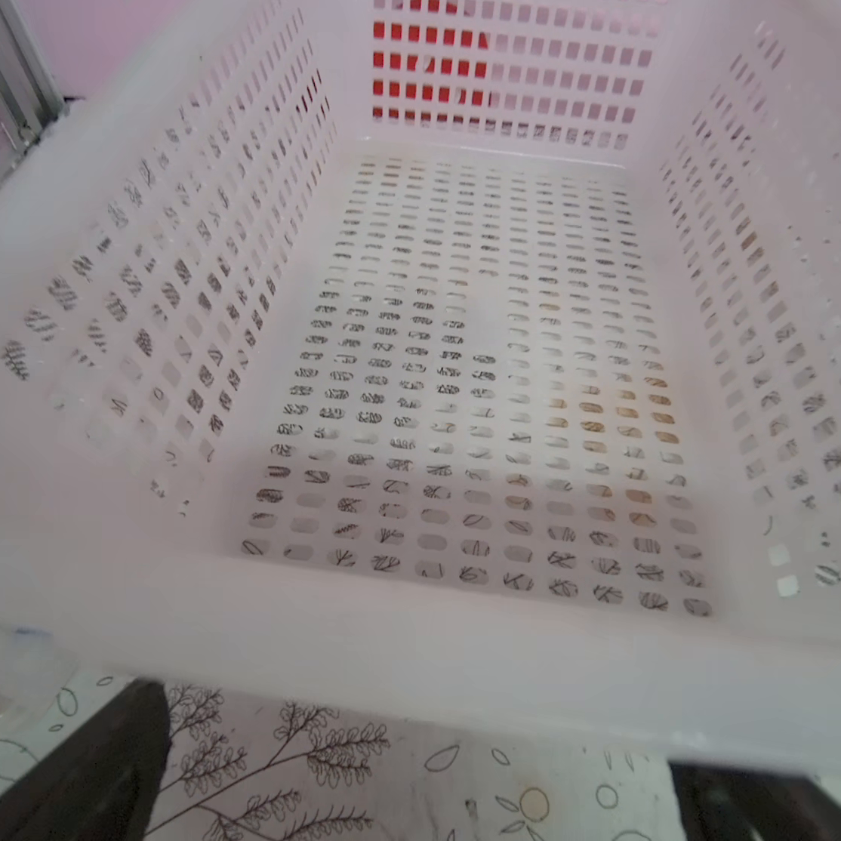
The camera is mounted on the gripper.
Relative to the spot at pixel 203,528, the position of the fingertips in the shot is lower.
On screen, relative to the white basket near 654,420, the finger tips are lower.
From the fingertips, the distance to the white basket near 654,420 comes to 17.2 centimetres.
